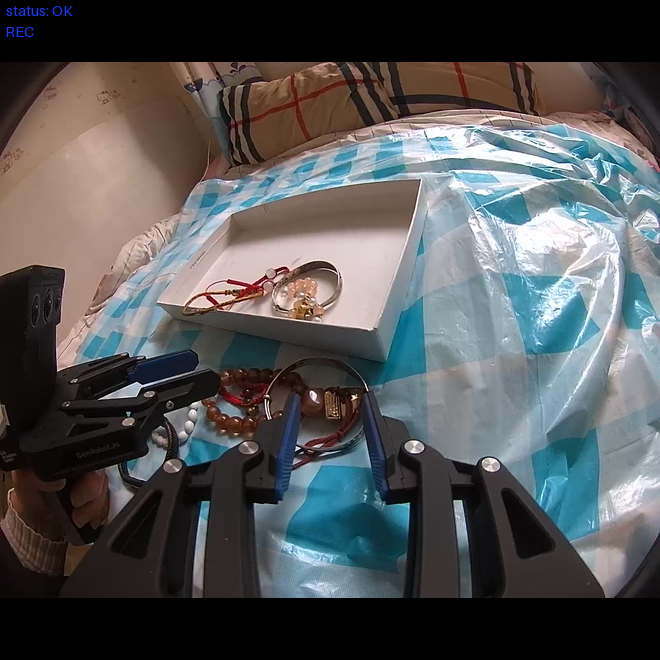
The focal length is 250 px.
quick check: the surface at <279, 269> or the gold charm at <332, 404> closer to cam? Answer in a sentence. Depth-wise, of the surface at <279, 269> and the gold charm at <332, 404>, the nearer is the gold charm at <332, 404>.
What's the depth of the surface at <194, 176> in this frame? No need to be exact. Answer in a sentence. The surface at <194, 176> appears at a camera distance of 90 cm.
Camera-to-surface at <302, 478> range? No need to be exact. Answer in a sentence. From where the picture was taken, the surface at <302, 478> is about 12 cm away.
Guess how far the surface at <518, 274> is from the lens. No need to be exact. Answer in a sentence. The camera is separated from the surface at <518, 274> by 12 cm.
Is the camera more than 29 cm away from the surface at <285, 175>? yep
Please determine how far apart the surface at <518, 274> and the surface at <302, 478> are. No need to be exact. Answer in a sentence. Taking depth into account, the surface at <518, 274> and the surface at <302, 478> are 17 cm apart.
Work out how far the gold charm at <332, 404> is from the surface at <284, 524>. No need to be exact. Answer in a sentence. The gold charm at <332, 404> and the surface at <284, 524> are 7 cm apart.
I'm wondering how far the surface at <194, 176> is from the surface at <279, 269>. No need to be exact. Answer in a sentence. A string stretched from the surface at <279, 269> to the surface at <194, 176> would measure 113 cm.
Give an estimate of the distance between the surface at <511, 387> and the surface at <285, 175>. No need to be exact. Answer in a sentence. distance from the surface at <511, 387> to the surface at <285, 175> is roughly 69 cm
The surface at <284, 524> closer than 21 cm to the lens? yep
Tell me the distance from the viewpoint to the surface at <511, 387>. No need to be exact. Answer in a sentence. Measured from the camera, the surface at <511, 387> is 10 cm away.
